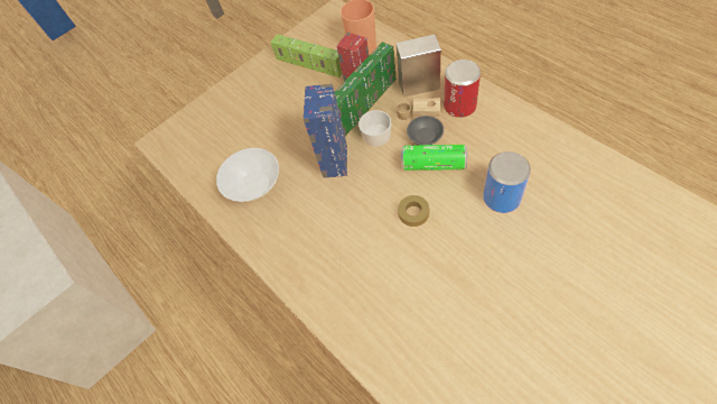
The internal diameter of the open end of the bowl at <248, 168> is 13 cm.
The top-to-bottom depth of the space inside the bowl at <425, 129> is 2 cm.
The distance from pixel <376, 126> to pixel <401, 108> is 7 cm.
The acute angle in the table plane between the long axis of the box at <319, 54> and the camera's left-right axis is 28 degrees.
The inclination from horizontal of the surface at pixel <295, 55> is 89 degrees.
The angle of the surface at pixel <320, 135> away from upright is 0 degrees.
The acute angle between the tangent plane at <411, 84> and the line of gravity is 0 degrees.
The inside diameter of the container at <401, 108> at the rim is 3 cm.
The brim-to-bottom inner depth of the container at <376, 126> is 4 cm.
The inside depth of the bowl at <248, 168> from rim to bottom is 4 cm.
